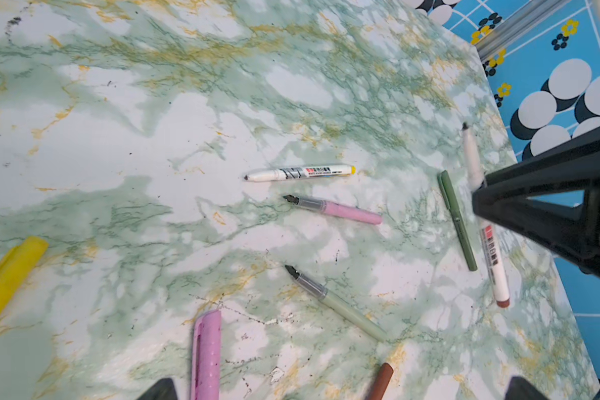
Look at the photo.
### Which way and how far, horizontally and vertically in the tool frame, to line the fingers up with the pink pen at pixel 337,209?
Move the gripper 0.4 cm right and 6.9 cm down.

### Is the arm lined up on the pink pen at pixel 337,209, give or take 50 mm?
no

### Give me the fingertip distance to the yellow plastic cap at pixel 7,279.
About 18.8 cm straight-line.

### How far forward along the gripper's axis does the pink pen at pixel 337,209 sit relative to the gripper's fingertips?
23.7 cm from the fingertips.

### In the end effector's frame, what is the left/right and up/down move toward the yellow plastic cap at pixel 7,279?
Go 16.9 cm left and 2.4 cm down.

